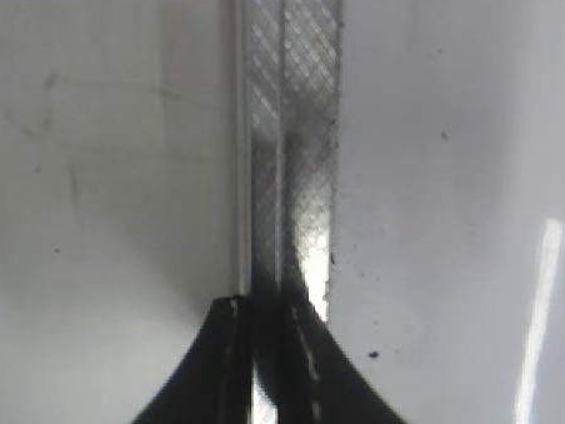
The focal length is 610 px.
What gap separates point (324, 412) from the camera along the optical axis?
81 mm

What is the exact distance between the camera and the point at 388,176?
0.398 feet

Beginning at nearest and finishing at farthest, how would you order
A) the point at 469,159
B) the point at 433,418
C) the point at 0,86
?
the point at 0,86 → the point at 469,159 → the point at 433,418

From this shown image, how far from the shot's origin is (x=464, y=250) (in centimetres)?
13.1

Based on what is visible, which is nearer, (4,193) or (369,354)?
(4,193)

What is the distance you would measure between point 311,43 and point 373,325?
6.0 centimetres

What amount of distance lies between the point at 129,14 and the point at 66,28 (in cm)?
1.1

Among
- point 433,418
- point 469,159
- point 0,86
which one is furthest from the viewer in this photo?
point 433,418

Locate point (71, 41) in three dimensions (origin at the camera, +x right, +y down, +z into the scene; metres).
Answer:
(-0.036, -0.029, 0.102)

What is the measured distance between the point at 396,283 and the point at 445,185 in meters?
0.02

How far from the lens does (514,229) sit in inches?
5.15

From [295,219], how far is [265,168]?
12mm

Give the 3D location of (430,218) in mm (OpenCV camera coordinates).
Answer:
(30, 1, 126)

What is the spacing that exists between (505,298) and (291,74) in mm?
69

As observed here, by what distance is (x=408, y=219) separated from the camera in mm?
126

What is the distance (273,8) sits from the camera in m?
0.10

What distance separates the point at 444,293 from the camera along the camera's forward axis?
0.439 ft

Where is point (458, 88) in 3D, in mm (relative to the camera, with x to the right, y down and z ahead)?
(33, -23, 117)

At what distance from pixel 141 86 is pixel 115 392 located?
64mm

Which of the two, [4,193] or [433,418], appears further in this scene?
[433,418]

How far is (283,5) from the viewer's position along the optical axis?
0.10m

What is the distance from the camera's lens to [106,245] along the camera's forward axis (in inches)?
4.58

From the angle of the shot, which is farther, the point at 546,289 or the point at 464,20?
the point at 546,289
